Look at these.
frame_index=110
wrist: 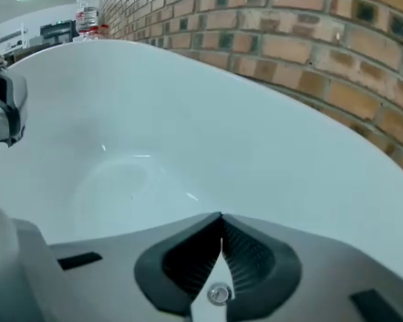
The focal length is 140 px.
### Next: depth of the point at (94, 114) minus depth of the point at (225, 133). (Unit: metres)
Something like 0.205 m.

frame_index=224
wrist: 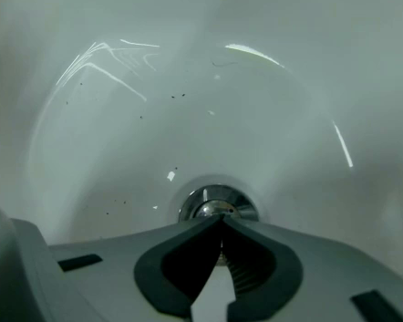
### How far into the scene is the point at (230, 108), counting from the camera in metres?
It's roughly 0.119 m from the lens.

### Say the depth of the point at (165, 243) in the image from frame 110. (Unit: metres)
0.069 m, roughly.

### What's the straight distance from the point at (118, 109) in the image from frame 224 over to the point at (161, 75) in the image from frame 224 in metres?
Roughly 0.073 m.

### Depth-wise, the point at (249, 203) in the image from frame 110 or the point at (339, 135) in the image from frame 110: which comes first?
The point at (339, 135) in the image from frame 110 is nearer the lens.

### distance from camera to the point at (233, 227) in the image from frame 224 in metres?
0.087 m.

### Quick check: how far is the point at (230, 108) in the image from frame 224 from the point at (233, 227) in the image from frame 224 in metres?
I'd say 0.099 m.

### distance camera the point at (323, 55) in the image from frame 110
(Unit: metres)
About 0.156 m.

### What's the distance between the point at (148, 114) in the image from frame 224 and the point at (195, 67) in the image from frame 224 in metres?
Just about 0.077 m.

